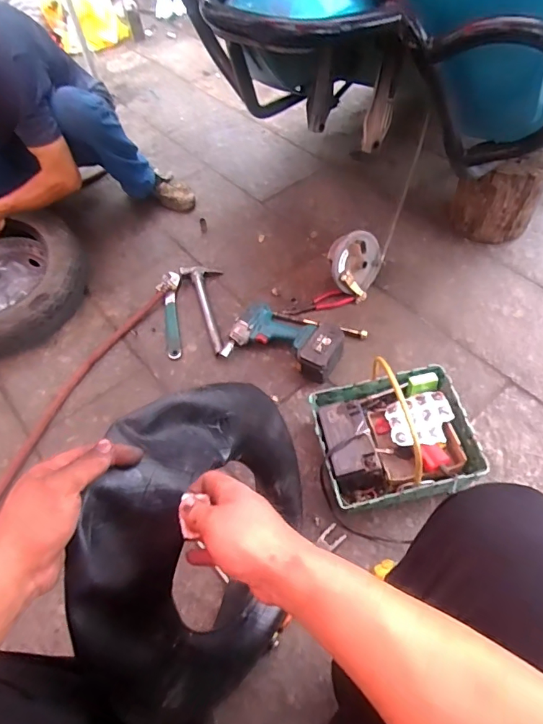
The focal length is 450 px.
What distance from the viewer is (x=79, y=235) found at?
1.299 metres

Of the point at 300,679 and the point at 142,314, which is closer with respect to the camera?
the point at 300,679

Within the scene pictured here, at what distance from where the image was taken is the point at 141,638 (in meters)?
0.474

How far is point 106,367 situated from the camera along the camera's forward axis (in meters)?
1.125

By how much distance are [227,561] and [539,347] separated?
3.258 ft

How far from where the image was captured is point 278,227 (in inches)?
54.48

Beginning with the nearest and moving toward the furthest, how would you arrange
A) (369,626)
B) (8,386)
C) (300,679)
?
(369,626)
(300,679)
(8,386)

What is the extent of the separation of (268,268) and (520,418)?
738mm

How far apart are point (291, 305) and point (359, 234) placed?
243 mm

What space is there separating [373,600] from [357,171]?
1506 millimetres

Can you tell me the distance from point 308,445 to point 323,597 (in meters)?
0.655

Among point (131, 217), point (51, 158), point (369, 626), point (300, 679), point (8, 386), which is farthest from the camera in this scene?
point (131, 217)

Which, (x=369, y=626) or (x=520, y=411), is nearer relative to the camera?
(x=369, y=626)

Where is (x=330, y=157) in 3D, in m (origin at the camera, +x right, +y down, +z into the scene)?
(0.207, -0.722, 1.590)

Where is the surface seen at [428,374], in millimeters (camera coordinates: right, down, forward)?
(316, 24, 905)

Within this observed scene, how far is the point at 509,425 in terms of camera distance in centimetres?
95.6

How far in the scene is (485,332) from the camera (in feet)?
3.592

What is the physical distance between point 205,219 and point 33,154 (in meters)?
0.499

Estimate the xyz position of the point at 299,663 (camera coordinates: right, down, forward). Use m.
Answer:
(0.047, 0.505, 0.755)

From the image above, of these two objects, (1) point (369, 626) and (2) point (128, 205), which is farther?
(2) point (128, 205)

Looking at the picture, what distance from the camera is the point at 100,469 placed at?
0.409 meters

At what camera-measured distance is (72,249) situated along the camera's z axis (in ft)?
4.101

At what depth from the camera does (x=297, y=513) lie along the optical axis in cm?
78.6
